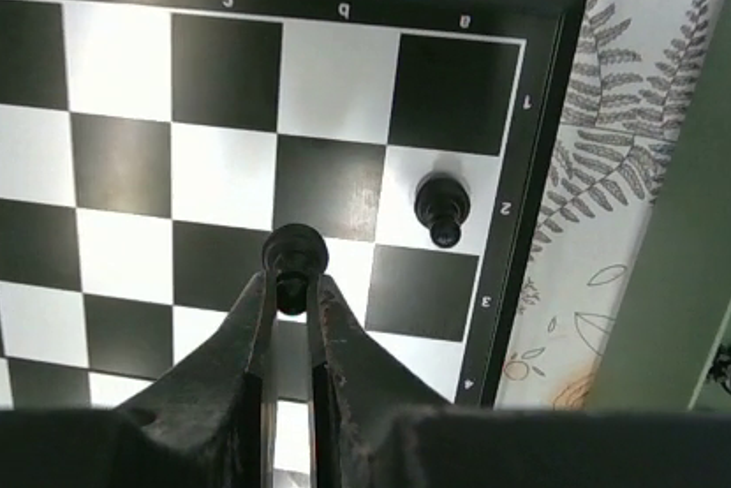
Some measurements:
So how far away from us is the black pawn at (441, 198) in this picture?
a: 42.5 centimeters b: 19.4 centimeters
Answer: b: 19.4 centimeters
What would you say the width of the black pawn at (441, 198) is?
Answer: 1.5 centimeters
